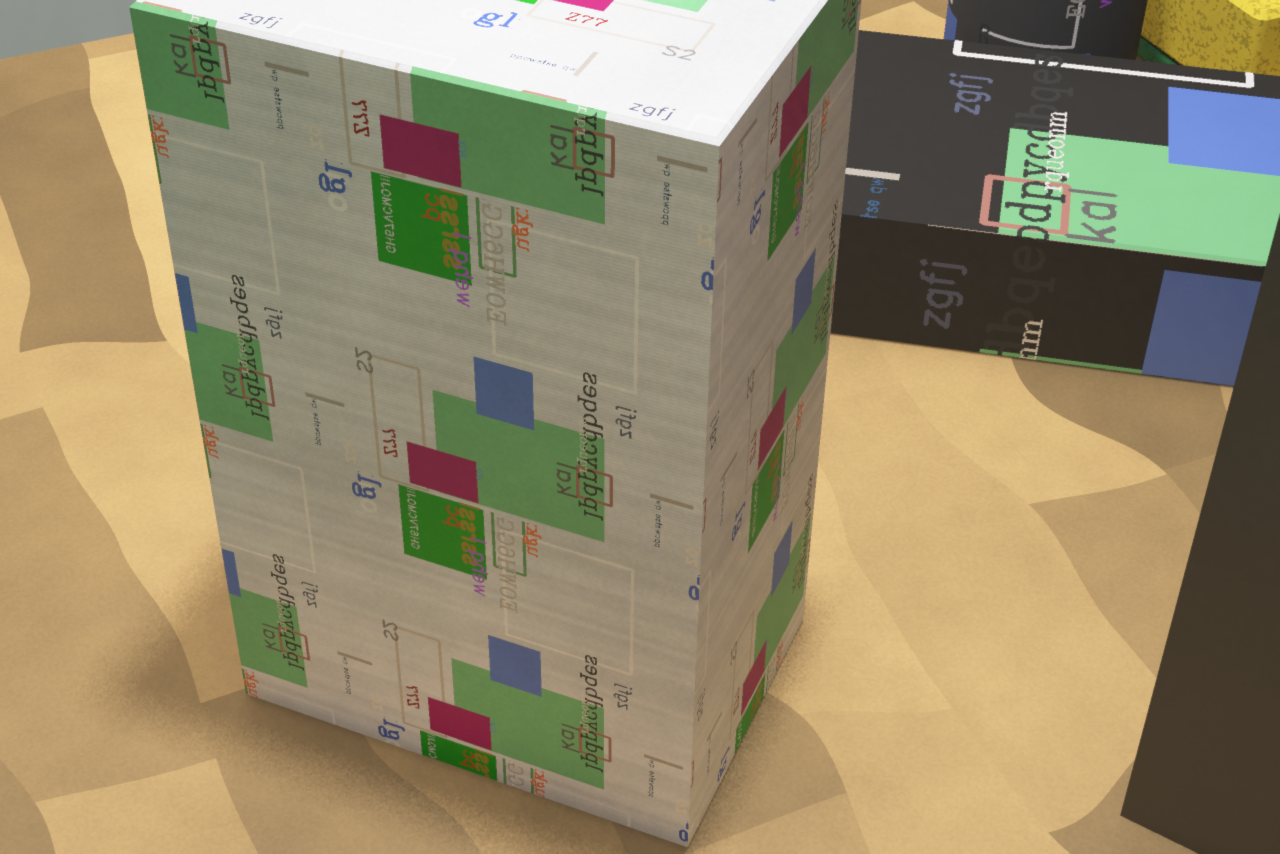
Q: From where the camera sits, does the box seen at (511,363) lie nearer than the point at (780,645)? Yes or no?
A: Yes
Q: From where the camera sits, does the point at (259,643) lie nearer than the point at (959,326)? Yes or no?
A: Yes
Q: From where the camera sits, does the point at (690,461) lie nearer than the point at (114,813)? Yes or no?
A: Yes
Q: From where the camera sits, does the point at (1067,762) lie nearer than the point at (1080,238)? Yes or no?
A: Yes
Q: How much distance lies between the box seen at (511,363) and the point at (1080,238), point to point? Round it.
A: 0.20 m
